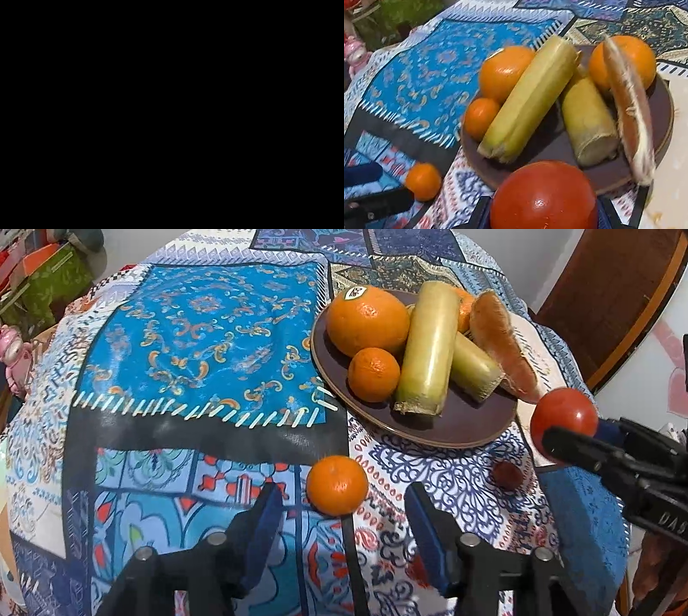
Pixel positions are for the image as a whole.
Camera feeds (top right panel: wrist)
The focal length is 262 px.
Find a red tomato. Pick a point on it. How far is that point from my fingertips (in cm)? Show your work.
Where the fingertips would meet: at (544, 213), depth ≈ 12.9 cm
Red tomato: at (544, 216), depth ≈ 9.4 cm
Forward = object depth - fingertip depth = 9.4 - 12.9 = -3.5 cm
Right of the fingertips ≈ 0.0 cm
Down from the fingertips ≈ -0.9 cm
Straight-line distance = √(forward² + right² + down²) = √((-3.5)² + 0.0² + (-0.9)²) = 3.6 cm
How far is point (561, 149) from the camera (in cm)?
21.6
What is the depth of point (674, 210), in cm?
16.4
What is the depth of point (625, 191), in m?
0.181
